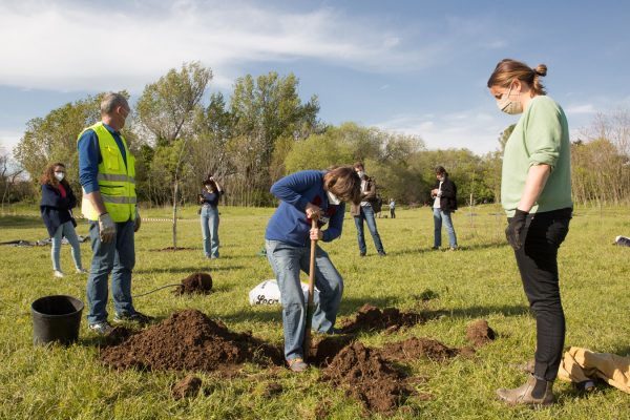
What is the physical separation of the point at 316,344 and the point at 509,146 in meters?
2.63

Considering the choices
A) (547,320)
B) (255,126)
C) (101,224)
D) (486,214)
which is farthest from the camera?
(255,126)

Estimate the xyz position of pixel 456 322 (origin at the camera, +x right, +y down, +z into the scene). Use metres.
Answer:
(1.60, 1.28, 5.44)

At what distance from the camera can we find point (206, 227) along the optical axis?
1119cm

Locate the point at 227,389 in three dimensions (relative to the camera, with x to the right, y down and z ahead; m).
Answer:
(-0.66, 1.34, 3.60)

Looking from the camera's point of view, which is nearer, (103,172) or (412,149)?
(103,172)

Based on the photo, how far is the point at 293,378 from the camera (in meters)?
3.89

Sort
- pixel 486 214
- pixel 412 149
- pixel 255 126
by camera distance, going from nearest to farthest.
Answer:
pixel 486 214, pixel 255 126, pixel 412 149

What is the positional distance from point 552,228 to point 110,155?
4299 mm

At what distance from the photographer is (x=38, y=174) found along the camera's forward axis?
1628 inches

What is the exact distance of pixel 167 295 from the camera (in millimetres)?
7055

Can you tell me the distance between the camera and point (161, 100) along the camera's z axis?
54.2 m

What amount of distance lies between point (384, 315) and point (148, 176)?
148 ft

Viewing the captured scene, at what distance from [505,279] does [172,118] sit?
173ft

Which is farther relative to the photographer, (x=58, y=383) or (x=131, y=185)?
(x=131, y=185)

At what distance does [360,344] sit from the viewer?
4.05 metres

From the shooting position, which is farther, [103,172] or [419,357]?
[103,172]

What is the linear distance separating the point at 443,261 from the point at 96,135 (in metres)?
7.22

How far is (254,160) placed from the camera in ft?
180

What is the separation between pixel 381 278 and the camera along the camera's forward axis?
323 inches

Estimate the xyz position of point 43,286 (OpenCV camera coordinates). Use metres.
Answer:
(-4.44, 1.24, 7.86)

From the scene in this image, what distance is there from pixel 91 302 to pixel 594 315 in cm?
567

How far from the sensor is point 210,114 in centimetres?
5747
